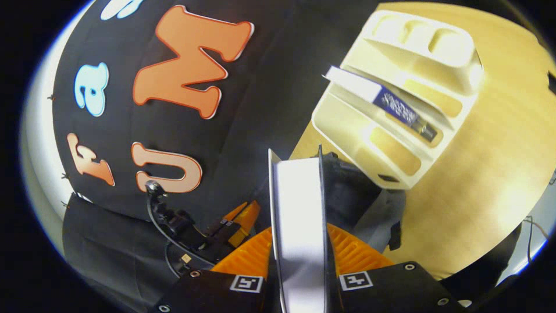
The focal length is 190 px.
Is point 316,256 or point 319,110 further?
point 319,110

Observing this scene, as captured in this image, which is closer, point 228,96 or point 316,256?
point 316,256

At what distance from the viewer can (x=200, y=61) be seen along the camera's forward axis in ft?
1.429

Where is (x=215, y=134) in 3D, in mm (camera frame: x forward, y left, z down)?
(598, 211, -81)

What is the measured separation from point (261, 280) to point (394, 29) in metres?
0.455

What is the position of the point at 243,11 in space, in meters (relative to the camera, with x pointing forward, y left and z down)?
(0.368, 0.113, -0.460)

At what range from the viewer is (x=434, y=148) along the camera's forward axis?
291mm

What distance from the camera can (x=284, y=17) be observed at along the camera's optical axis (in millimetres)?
416

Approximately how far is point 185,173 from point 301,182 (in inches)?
24.27

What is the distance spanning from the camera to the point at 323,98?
0.374 metres

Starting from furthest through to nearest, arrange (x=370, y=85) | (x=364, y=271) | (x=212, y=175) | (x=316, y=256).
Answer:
(x=212, y=175)
(x=370, y=85)
(x=316, y=256)
(x=364, y=271)

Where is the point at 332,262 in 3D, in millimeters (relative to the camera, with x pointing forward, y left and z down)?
(88, -29, 70)

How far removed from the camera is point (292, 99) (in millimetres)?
620

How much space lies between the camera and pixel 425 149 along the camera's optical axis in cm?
30.9

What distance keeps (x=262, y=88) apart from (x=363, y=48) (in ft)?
1.126

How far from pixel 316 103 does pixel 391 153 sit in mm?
370

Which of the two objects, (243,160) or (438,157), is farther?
(243,160)

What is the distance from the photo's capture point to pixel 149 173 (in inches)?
22.43

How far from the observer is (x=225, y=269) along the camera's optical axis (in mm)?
83

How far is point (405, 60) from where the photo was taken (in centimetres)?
27.5

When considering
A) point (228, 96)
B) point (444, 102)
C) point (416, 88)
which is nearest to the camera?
point (444, 102)

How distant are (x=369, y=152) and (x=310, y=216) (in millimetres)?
380

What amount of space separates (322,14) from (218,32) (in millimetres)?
345
